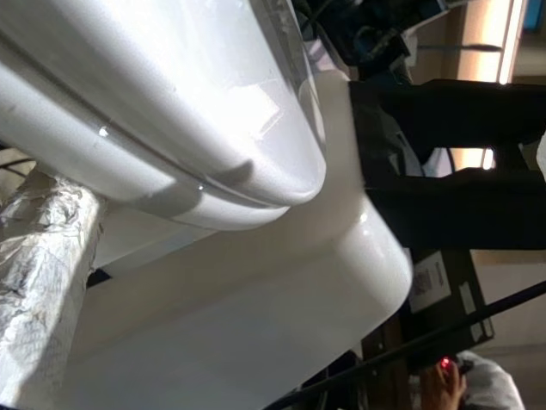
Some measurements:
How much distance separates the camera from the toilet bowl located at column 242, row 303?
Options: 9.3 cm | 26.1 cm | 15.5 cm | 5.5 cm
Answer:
26.1 cm
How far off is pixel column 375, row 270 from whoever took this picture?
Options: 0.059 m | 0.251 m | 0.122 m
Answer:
0.251 m
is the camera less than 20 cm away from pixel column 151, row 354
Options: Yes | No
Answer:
No
